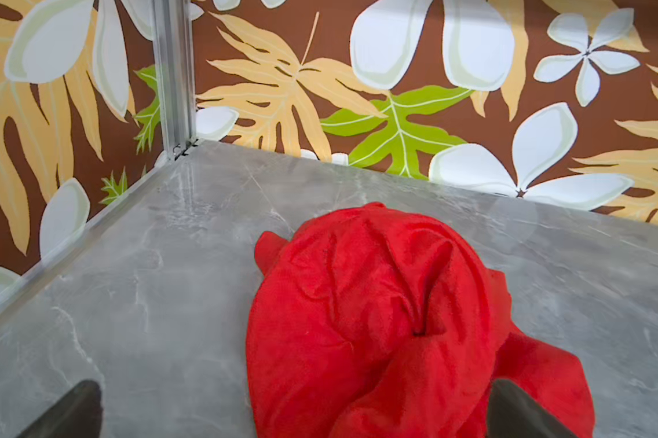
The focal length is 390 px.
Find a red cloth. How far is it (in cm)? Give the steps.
Pixel: (382, 341)
Edge pixels: (248, 369), (581, 369)
Size in the image = 581 − 248 = 333 px
Actual size ≈ 18.8 cm
Distance = focal length × actual size / size in the image = 390 × 18.8 / 333 = 22.0 cm
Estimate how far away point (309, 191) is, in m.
0.450
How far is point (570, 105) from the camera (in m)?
0.449
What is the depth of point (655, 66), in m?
0.412
